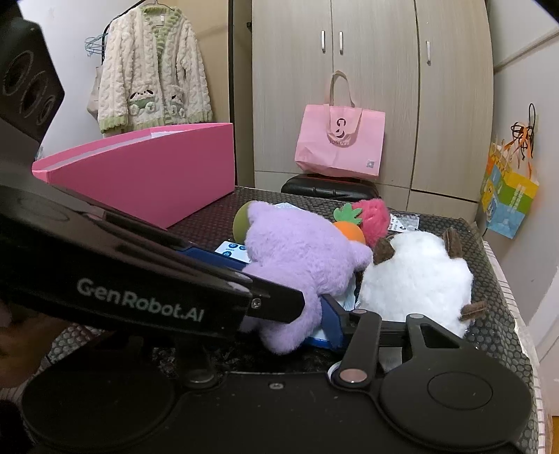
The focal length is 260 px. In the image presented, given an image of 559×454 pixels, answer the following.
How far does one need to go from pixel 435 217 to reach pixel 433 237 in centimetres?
21.4

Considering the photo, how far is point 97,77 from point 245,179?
1.130 metres

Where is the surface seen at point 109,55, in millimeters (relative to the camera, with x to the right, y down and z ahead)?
(-665, -749, 666)

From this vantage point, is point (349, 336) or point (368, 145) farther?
point (368, 145)

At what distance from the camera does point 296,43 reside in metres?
0.823

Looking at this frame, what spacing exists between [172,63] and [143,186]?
1.051 meters

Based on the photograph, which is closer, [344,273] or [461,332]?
[461,332]

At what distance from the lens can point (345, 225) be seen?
0.220 meters

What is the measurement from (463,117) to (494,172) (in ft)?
1.077

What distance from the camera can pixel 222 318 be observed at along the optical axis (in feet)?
0.257

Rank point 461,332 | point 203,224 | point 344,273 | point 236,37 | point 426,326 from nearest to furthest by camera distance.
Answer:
point 426,326 < point 461,332 < point 344,273 < point 203,224 < point 236,37

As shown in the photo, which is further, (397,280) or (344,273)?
(344,273)

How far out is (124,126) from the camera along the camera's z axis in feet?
2.716

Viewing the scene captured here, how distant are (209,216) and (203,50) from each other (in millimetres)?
1229

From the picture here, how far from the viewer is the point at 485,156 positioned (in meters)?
0.766

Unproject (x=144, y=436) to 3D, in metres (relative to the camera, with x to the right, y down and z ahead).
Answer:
(-0.025, 0.037, 0.035)

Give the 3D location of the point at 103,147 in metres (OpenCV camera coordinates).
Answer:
(-0.292, -0.162, 0.348)

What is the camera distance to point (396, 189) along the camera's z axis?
979 millimetres

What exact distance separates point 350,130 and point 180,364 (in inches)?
37.02

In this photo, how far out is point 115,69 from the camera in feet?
2.287

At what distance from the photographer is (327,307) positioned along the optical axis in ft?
0.435

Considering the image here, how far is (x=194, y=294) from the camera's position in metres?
0.068

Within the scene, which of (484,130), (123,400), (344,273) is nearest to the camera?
(123,400)
